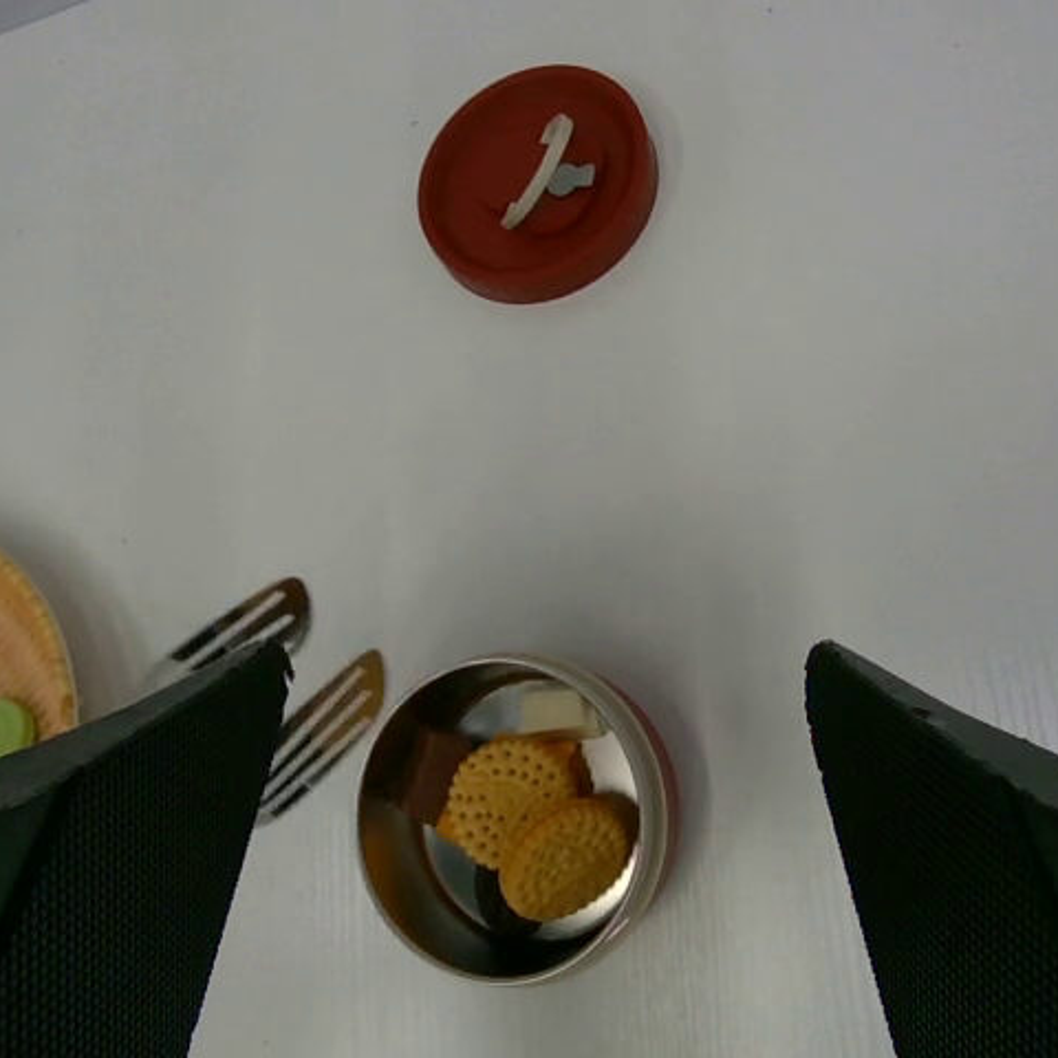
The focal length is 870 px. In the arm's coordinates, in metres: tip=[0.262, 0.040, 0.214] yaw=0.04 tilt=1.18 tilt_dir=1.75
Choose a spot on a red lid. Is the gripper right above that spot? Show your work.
Red lid: at (534, 181)
Going straight down, the gripper lands at: (715, 728)
Error right in the picture ≈ -0.060 m
Error up in the picture ≈ 0.230 m
Picture right, in the arm's axes = (cos(yaw), sin(yaw)) = (cos(0.04), sin(0.04)) = (0.999, 0.040)
Picture up, in the arm's axes = (-sin(yaw), cos(yaw)) = (-0.040, 0.999)
Move = error right × picture right + error up × picture up = -0.060 × (0.999, 0.040) + 0.230 × (-0.040, 0.999) = (-0.069, 0.227) m
New position = tip + move = (0.262, 0.040) + (-0.069, 0.227) = (0.193, 0.267) m
Distance to move = √((-0.069)² + 0.227²) = 0.237 m
Lined up (within 0.02 m)? 0.237 ≥ 0.02, so no
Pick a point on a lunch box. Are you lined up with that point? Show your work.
Lunch box: at (635, 776)
Going straight down, the gripper lands at: (715, 728)
Error right in the picture ≈ -0.023 m
Error up in the picture ≈ -0.018 m
Picture right, in the arm's axes = (cos(yaw), sin(yaw)) = (cos(0.04), sin(0.04)) = (0.999, 0.040)
Picture up, in the arm's axes = (-sin(yaw), cos(yaw)) = (-0.040, 0.999)
Move = error right × picture right + error up × picture up = -0.023 × (0.999, 0.040) + (-0.018) × (-0.040, 0.999) = (-0.022, -0.019) m
New position = tip + move = (0.262, 0.040) + (-0.022, -0.019) = (0.240, 0.021) m
Distance to move = √((-0.022)² + (-0.019)²) = 0.029 m
Lined up (within 0.02 m)? 0.029 ≥ 0.02, so no
